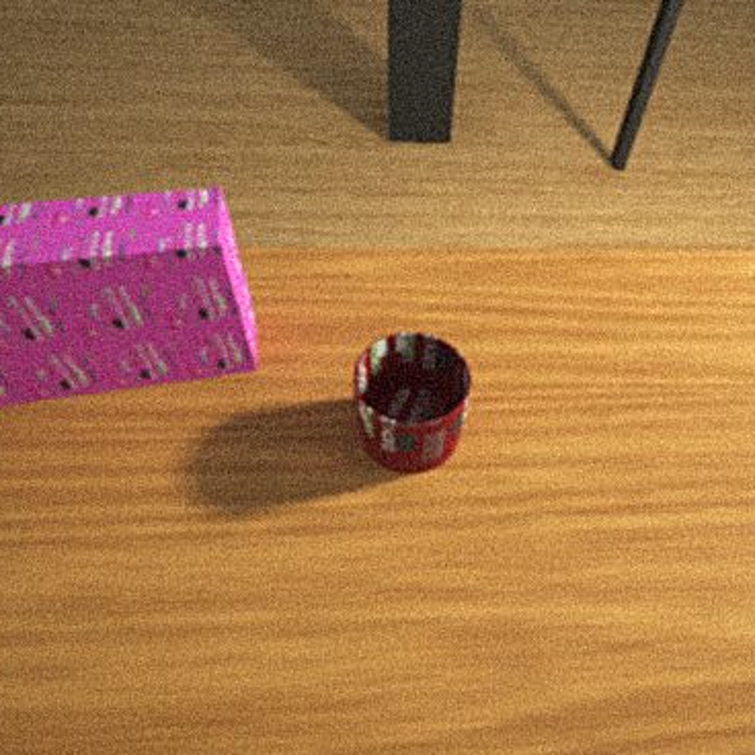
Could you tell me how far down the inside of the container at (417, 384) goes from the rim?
approximately 5.9 cm
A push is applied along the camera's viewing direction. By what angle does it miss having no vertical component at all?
approximately 52 degrees
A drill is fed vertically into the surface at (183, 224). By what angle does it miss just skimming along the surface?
approximately 90 degrees
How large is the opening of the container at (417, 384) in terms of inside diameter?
approximately 7.2 cm
